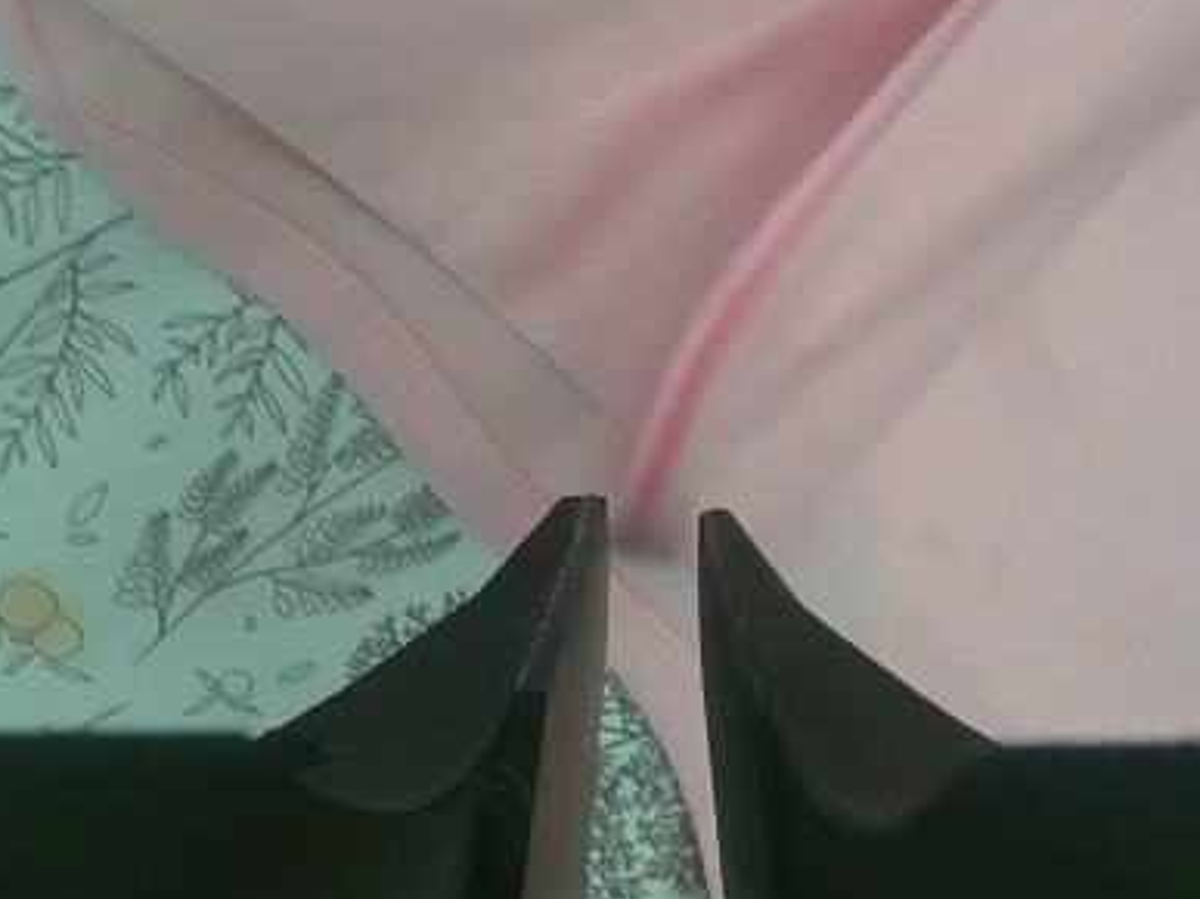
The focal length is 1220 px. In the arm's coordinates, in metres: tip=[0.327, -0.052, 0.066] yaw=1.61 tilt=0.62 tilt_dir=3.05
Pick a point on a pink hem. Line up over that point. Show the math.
Pink hem: at (280, 218)
Spot straight below the gripper: (620, 416)
Gap right in the picture ≈ -0.052 m
Gap up in the picture ≈ 0.032 m
Picture right, in the arm's axes = (cos(yaw), sin(yaw)) = (cos(1.61), sin(1.61)) = (-0.039, 0.999)
Picture up, in the arm's axes = (-sin(yaw), cos(yaw)) = (-0.999, -0.039)
Move = gap right × picture right + gap up × picture up = -0.052 × (-0.039, 0.999) + 0.032 × (-0.999, -0.039) = (-0.030, -0.053) m
Goal = tip + move = (0.327, -0.052) + (-0.030, -0.053) = (0.297, -0.105) m
Distance to move = √((-0.030)² + (-0.053)²) = 0.061 m
Lined up before the move (within 0.02 m)? 0.061 ≥ 0.02, so no
